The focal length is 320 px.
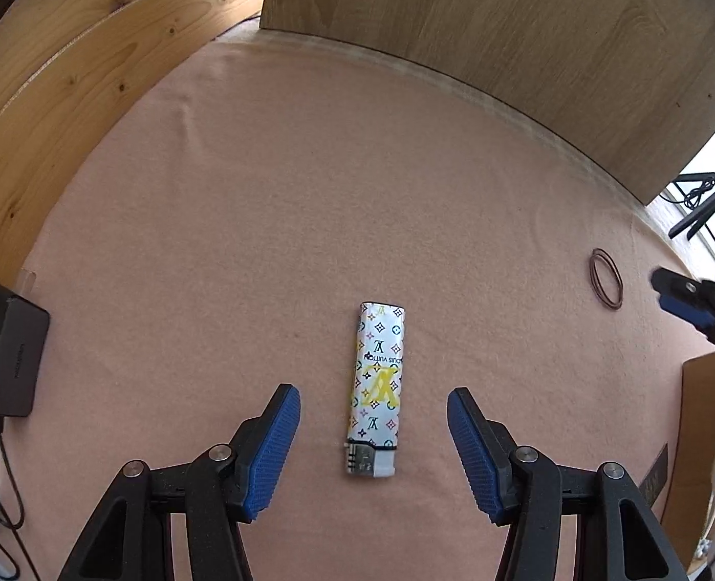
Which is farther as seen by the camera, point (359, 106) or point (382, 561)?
point (359, 106)

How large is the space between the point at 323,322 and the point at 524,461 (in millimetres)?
113

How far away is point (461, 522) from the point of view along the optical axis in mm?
130

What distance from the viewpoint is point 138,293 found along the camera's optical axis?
141 mm

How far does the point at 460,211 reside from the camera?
200mm

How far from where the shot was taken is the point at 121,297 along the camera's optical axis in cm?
13.8

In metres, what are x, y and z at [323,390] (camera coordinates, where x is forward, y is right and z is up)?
(0.145, -0.016, -0.048)

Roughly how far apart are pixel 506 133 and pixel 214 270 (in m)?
0.276

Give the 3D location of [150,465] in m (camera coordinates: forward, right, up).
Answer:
(0.115, -0.106, -0.086)

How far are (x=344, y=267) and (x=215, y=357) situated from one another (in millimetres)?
81

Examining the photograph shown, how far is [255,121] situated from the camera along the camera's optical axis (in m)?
0.197

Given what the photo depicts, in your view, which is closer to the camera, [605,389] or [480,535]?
[480,535]

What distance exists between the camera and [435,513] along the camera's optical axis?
0.429ft

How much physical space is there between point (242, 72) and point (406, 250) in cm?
21.7

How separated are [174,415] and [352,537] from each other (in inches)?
4.16

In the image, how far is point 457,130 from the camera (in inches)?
9.24

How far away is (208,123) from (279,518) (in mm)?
251

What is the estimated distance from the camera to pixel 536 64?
25.1 cm

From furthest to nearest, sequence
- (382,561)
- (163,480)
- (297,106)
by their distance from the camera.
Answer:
(297,106) > (382,561) > (163,480)

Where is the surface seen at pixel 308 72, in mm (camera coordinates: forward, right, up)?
(229, -45, 193)

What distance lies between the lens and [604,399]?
17.4 cm

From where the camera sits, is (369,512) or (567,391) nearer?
(369,512)

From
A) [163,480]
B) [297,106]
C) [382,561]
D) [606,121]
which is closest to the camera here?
[163,480]
